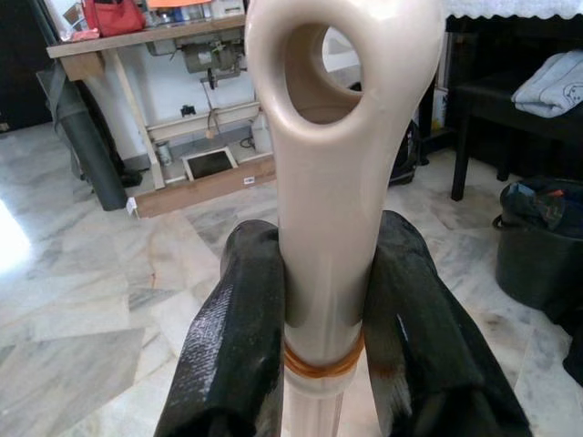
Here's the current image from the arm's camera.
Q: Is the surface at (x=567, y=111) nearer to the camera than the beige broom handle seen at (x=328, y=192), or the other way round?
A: The beige broom handle seen at (x=328, y=192).
